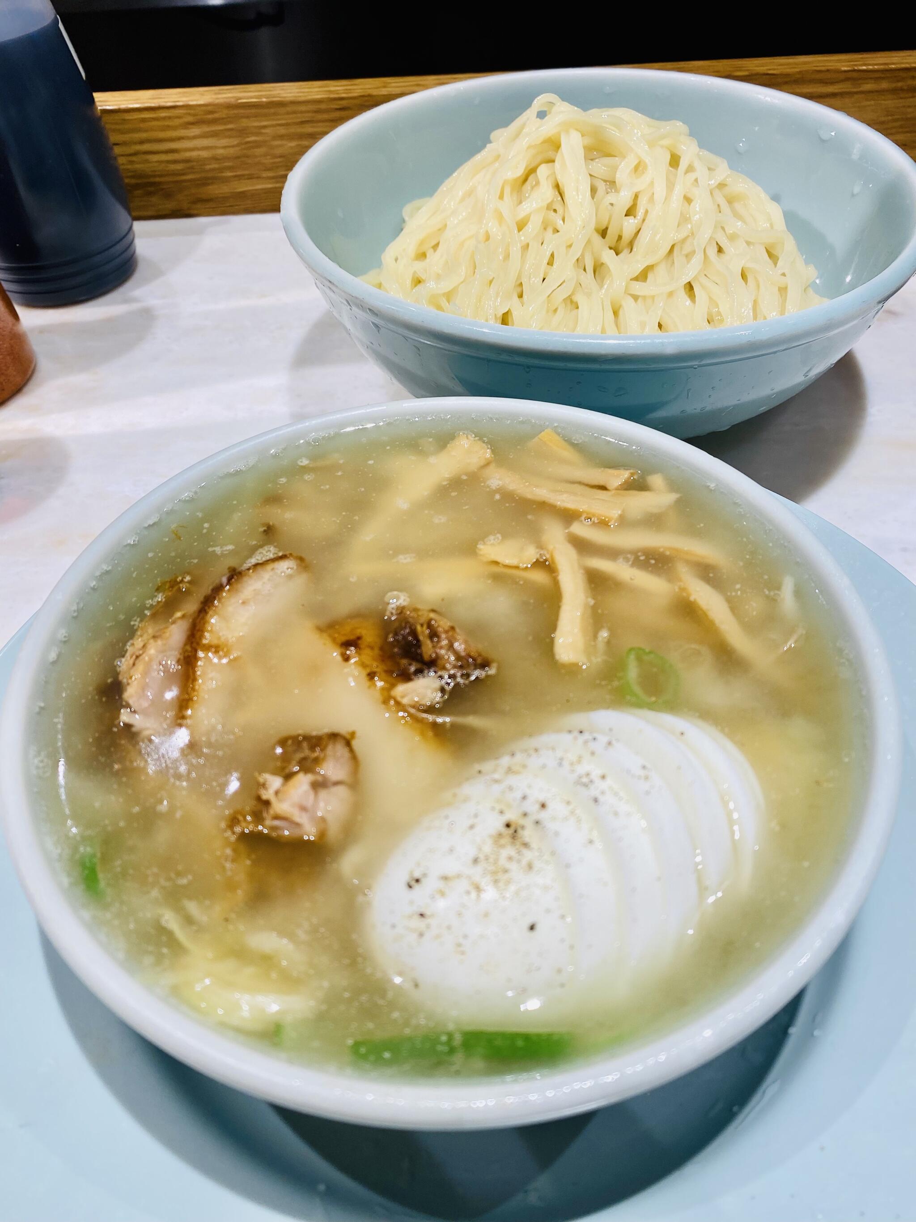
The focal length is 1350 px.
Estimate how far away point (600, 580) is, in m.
0.328
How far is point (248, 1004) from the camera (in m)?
0.254
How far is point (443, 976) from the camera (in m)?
0.260
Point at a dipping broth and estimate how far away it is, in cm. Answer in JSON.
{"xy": [452, 748], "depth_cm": 29.6}
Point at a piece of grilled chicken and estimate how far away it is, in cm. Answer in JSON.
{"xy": [304, 791], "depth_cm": 28.2}
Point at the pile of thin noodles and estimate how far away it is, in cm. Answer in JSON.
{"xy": [599, 233], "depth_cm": 47.5}
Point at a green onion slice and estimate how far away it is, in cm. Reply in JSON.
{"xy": [463, 1046], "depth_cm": 25.1}
